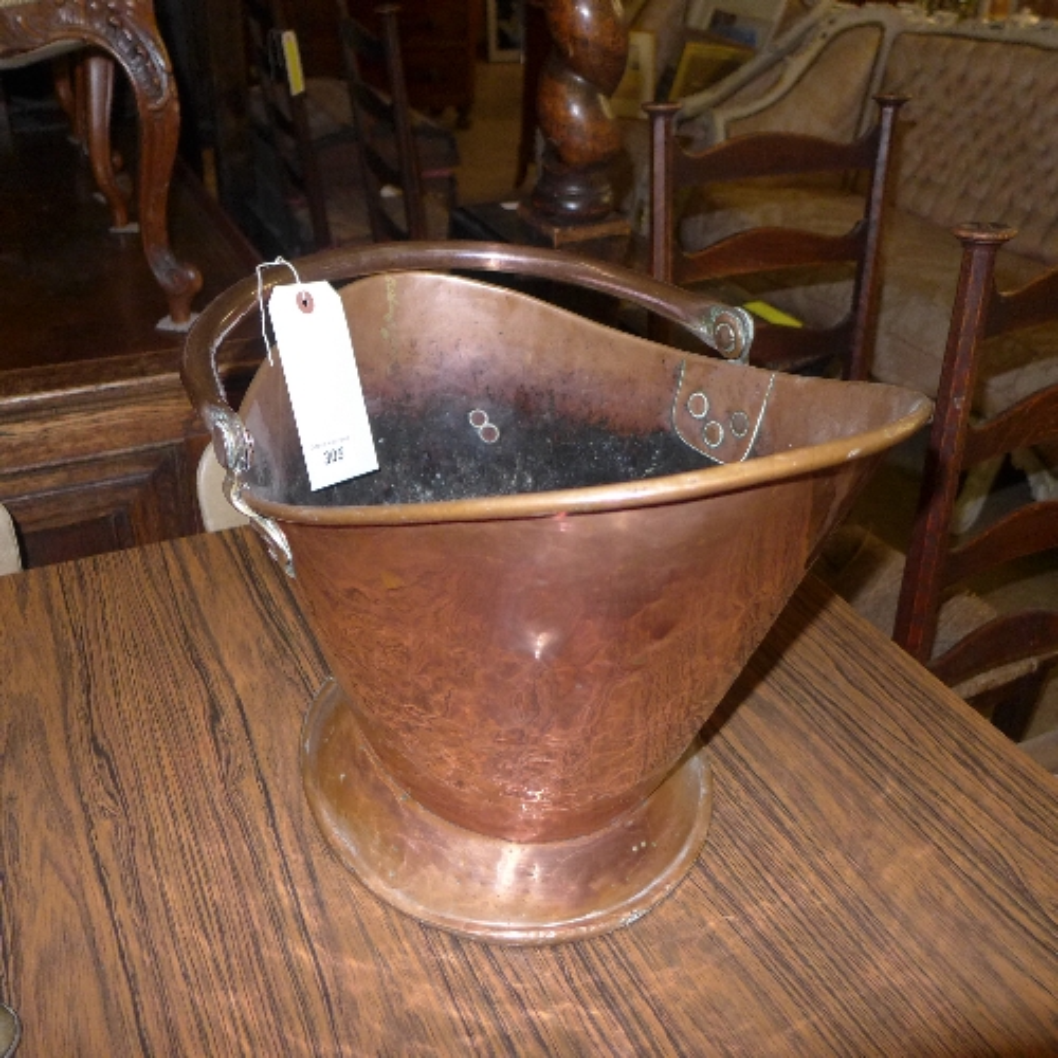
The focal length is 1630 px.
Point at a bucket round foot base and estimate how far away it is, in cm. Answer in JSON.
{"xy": [496, 864], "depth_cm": 90.0}
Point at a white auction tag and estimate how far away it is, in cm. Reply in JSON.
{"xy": [322, 381], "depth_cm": 95.5}
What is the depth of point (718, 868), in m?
0.933
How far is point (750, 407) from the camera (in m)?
0.904
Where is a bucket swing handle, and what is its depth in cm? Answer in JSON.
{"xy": [422, 259], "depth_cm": 103.0}
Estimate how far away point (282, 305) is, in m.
0.936
